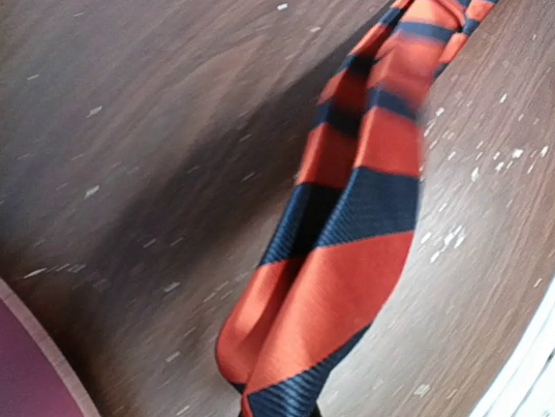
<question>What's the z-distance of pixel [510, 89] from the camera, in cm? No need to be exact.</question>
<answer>about 21 cm</answer>
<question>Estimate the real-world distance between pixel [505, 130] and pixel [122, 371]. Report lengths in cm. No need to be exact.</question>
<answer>about 30 cm</answer>
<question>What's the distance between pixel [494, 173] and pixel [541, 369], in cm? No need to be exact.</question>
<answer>about 16 cm</answer>
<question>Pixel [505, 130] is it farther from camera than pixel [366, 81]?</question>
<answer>yes</answer>
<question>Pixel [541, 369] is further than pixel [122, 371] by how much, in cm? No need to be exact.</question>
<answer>about 3 cm</answer>
